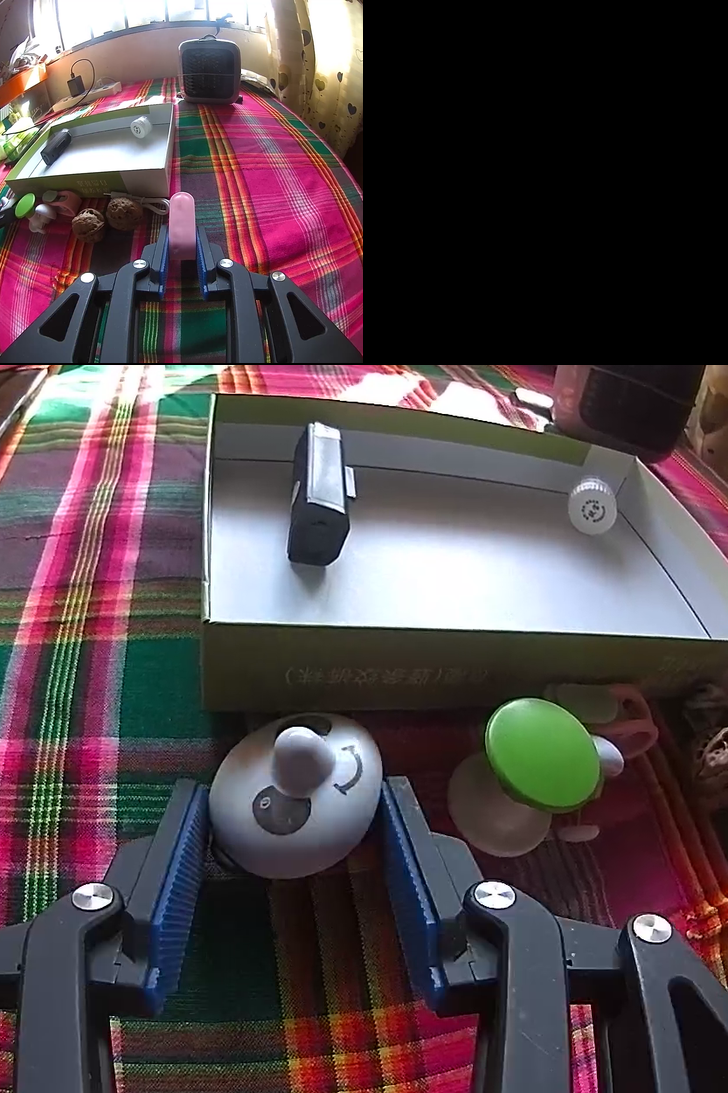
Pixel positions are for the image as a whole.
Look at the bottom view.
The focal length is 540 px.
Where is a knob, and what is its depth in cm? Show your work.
Position in the image: (303, 756)
Edge pixels: (276, 783), (322, 737)
Apparent size = √((322 − 276)² + (783 − 737)²) = 65 px
Physical size ≈ 1.3 cm
Distance = focal length × physical size ÷ apparent size = 540 × 1.3 ÷ 65 = 10.8 cm
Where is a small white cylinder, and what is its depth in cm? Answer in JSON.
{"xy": [591, 507], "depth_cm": 23.3}
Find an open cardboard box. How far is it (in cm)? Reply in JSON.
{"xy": [466, 664], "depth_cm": 14.1}
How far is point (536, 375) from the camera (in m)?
0.457
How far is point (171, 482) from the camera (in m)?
0.227
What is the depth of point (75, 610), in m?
0.172
